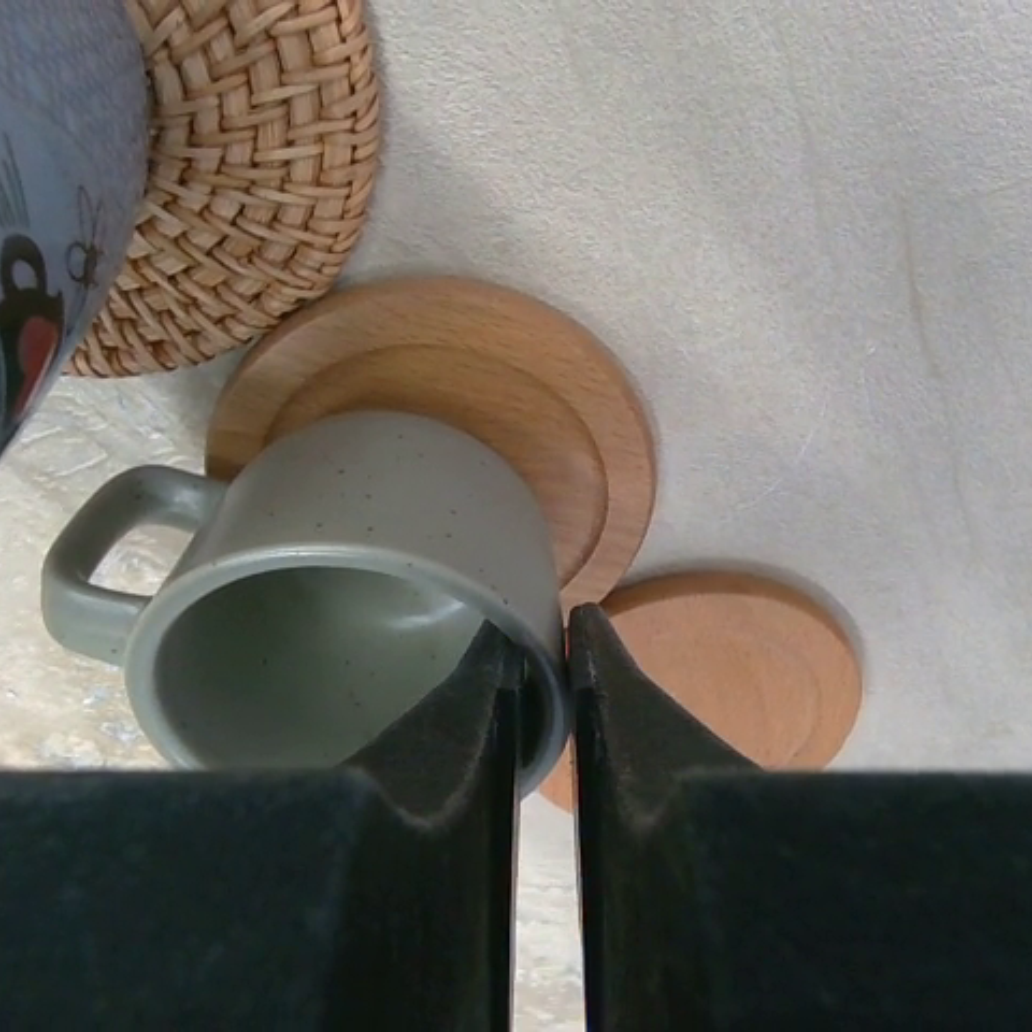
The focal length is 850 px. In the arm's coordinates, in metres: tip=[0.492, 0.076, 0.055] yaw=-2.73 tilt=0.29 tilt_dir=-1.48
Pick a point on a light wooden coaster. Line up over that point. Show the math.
Light wooden coaster: at (508, 398)
Where the gripper would land: (547, 616)
Error right in the image ≈ -0.004 m
Error up in the image ≈ 0.028 m
Image right, in the arm's axes = (cos(yaw), sin(yaw)) = (cos(-2.73), sin(-2.73)) = (-0.916, -0.400)
Image up, in the arm's axes = (-sin(yaw), cos(yaw)) = (0.400, -0.916)
Move = error right × image right + error up × image up = -0.004 × (-0.916, -0.400) + 0.028 × (0.400, -0.916) = (0.015, -0.024) m
New position = tip + move = (0.492, 0.076) + (0.015, -0.024) = (0.507, 0.052) m
Length of the move = √(0.015² + (-0.024)²) = 0.028 m
Lined up before moving (within 0.02 m)? 0.028 ≥ 0.02, so no
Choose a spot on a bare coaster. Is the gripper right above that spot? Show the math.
Bare coaster: at (744, 667)
Where the gripper would land: (547, 616)
Error right in the image ≈ 0.050 m
Error up in the image ≈ -0.048 m
Image right, in the arm's axes = (cos(yaw), sin(yaw)) = (cos(-2.73), sin(-2.73)) = (-0.916, -0.400)
Image up, in the arm's axes = (-sin(yaw), cos(yaw)) = (0.400, -0.916)
Move = error right × image right + error up × image up = 0.050 × (-0.916, -0.400) + (-0.048) × (0.400, -0.916) = (-0.065, 0.024) m
New position = tip + move = (0.492, 0.076) + (-0.065, 0.024) = (0.427, 0.100) m
Length of the move = √((-0.065)² + 0.024²) = 0.069 m
Lined up (within 0.02 m)? 0.069 ≥ 0.02, so no
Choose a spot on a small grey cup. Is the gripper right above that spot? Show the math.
Small grey cup: at (368, 525)
Where the gripper would land: (547, 616)
Error right in the image ≈ -0.026 m
Error up in the image ≈ 0.033 m
Image right, in the arm's axes = (cos(yaw), sin(yaw)) = (cos(-2.73), sin(-2.73)) = (-0.916, -0.400)
Image up, in the arm's axes = (-sin(yaw), cos(yaw)) = (0.400, -0.916)
Move = error right × image right + error up × image up = -0.026 × (-0.916, -0.400) + 0.033 × (0.400, -0.916) = (0.037, -0.020) m
New position = tip + move = (0.492, 0.076) + (0.037, -0.020) = (0.529, 0.056) m
Length of the move = √(0.037² + (-0.020)²) = 0.042 m
Lined up (within 0.02 m)? 0.042 ≥ 0.02, so no
